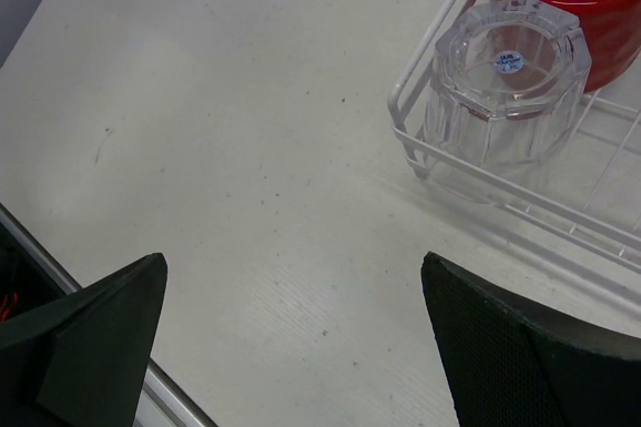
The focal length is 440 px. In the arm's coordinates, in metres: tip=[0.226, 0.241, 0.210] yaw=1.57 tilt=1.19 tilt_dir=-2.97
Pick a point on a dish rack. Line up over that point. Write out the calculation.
Dish rack: pixel (588, 204)
Going straight down, the gripper lands at: (399, 290)
Gap right in the picture ~ 0.130 m
Gap up in the picture ~ 0.052 m
Picture right, in the arm's axes = (cos(yaw), sin(yaw)) = (cos(1.57), sin(1.57)) = (0.001, 1.000)
Picture up, in the arm's axes = (-sin(yaw), cos(yaw)) = (-1.000, 0.001)
Move = gap right * picture right + gap up * picture up = 0.130 * (0.001, 1.000) + 0.052 * (-1.000, 0.001) = (-0.052, 0.130) m
Goal = tip + move = (0.226, 0.241) + (-0.052, 0.130) = (0.174, 0.371) m
Length of the move = sqrt((-0.052)**2 + 0.130**2) = 0.140 m
Already lined up (within 0.02 m)? 0.140 >= 0.02, so no
